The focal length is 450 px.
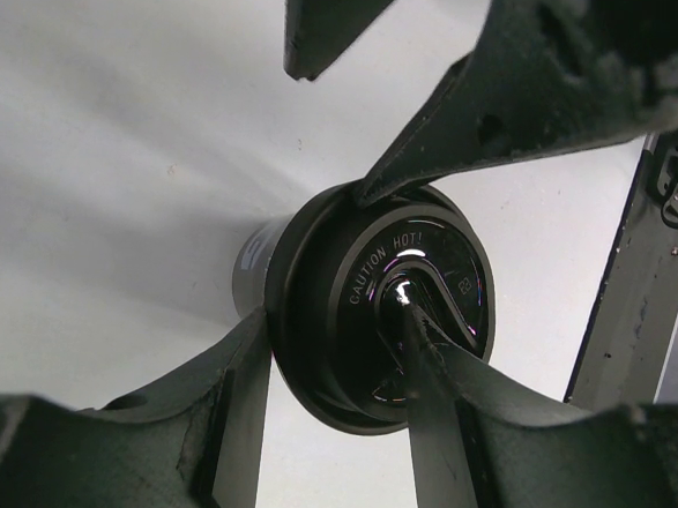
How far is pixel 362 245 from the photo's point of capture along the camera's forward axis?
13.3 cm

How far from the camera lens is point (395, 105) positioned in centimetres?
27.0

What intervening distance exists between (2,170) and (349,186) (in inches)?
5.62

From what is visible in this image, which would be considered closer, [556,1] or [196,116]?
[556,1]

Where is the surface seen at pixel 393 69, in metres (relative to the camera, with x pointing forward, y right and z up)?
(0.267, 0.032, 0.108)

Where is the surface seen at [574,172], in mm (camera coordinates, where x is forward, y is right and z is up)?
(352, 185, 64)

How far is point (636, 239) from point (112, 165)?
0.415 meters

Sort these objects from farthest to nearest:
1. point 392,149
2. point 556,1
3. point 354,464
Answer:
point 354,464 → point 392,149 → point 556,1

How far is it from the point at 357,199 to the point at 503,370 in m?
0.232

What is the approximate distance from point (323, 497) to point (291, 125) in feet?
0.679

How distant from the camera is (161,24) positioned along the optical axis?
20.9 centimetres

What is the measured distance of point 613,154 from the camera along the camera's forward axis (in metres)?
0.379

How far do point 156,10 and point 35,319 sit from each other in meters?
0.147

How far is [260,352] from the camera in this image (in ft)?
0.400

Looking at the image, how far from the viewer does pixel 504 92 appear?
0.236ft

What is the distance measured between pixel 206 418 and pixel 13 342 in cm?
15.6

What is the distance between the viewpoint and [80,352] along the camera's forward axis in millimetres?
195

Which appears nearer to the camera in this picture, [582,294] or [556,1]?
[556,1]

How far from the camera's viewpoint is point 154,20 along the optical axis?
208mm

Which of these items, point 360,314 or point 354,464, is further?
point 354,464

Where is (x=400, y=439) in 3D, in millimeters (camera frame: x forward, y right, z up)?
(276, 38, -115)

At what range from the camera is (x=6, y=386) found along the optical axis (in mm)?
181

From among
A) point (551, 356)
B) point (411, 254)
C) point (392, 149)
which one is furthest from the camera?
point (551, 356)
